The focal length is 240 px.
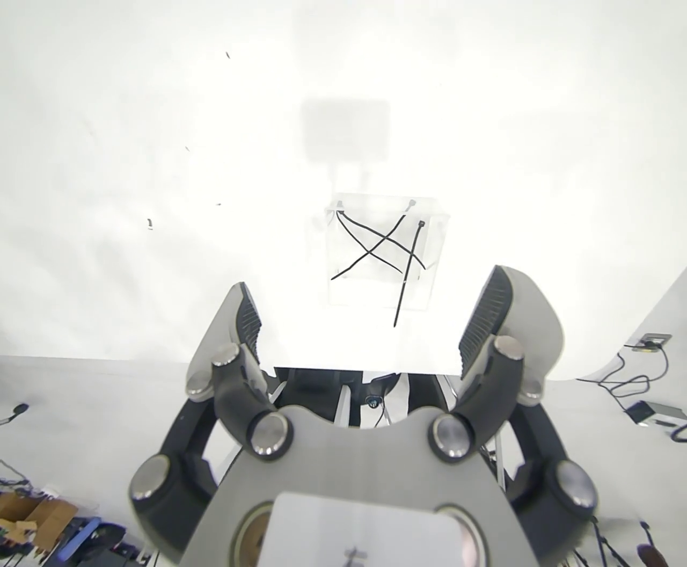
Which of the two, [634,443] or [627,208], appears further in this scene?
[634,443]

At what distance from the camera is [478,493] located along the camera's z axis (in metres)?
0.050

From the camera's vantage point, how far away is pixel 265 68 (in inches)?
6.61

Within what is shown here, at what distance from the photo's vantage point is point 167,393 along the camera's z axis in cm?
158.8

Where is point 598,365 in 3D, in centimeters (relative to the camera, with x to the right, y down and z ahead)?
(29.4, 12.6, 30.0)

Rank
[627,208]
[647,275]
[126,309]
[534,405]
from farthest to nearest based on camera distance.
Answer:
[126,309] → [647,275] → [627,208] → [534,405]

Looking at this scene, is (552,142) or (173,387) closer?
(552,142)

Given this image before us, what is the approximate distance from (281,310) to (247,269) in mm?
62

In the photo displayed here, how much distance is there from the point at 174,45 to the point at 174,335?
1.008 ft

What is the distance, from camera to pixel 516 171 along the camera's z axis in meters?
0.195

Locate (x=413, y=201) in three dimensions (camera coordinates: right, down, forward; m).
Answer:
(0.043, -0.056, 0.210)

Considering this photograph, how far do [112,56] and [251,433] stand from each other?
26.4cm

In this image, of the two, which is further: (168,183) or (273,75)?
(168,183)

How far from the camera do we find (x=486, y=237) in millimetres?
225

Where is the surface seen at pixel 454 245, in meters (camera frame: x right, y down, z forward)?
(0.088, -0.019, 0.231)

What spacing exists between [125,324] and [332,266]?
28.5cm

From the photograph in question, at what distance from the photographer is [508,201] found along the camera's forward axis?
0.207m

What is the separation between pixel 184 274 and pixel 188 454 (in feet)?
0.813

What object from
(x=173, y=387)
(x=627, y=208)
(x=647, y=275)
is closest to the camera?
(x=627, y=208)

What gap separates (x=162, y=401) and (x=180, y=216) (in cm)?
209.3

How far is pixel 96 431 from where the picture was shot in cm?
190.3

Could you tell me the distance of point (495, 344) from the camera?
0.076 metres

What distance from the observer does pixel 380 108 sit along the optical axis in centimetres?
17.7
